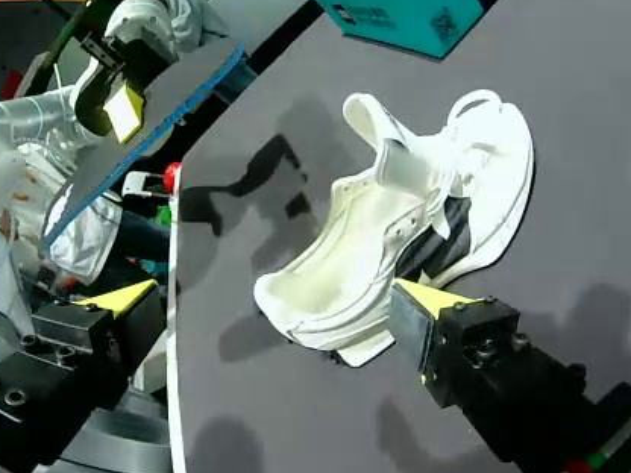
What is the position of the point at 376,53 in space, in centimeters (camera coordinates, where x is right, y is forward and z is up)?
(12.4, 52.0, 33.1)

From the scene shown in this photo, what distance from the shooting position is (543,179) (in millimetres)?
243

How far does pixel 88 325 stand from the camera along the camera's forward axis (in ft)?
0.202

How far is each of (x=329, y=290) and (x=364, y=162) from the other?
0.684 ft

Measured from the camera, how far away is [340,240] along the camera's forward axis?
0.910 ft

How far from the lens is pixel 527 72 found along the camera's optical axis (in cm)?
28.9

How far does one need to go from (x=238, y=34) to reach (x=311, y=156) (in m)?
2.236

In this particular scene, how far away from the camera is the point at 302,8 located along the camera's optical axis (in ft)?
7.005

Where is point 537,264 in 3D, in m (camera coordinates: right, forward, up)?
(0.186, 0.222, -0.034)

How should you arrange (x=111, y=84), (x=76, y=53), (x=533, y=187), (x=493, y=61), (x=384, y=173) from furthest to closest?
(x=76, y=53), (x=493, y=61), (x=533, y=187), (x=111, y=84), (x=384, y=173)

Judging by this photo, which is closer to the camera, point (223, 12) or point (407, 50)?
point (407, 50)

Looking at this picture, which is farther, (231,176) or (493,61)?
(231,176)

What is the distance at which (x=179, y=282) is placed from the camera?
0.595 m

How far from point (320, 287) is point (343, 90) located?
1.331 feet

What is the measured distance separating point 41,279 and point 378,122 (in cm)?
243.3

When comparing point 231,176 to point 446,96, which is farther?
point 231,176

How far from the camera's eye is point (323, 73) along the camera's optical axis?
2.036ft

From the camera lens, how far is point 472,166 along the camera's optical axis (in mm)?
228

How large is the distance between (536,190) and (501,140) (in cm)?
6.5

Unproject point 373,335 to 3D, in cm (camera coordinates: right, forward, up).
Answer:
(5.2, 27.1, -8.8)

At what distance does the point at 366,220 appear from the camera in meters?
0.276

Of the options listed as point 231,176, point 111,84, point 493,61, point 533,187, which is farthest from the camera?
point 231,176

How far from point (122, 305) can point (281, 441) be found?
0.942 ft
